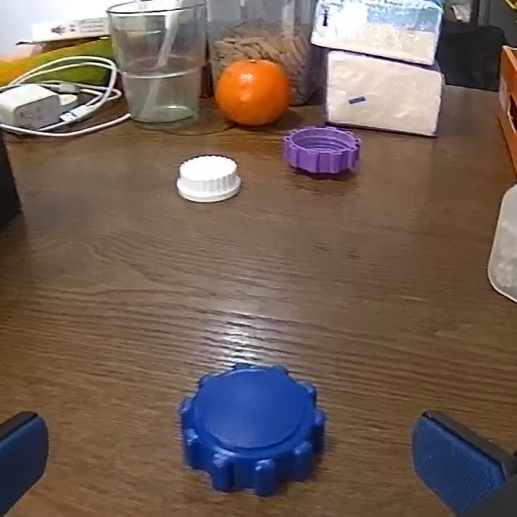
(1) If you slide a sheet of paper up over the printed photo from its bottom edge, which of the orange seen at (254, 90) or the blue cap seen at (249, 426) gets hidden first?
a: the blue cap
b: the orange
Solution: a
(2) When handing tools across in bottom-to-top image order, which of the blue cap seen at (249, 426) or the purple cap seen at (313, 149) passes over last?
a: the purple cap
b: the blue cap
Solution: a
(3) If the orange seen at (254, 90) and the blue cap seen at (249, 426) swapped places, would the orange seen at (254, 90) end up farther from the camera than it is now?
a: yes
b: no
Solution: b
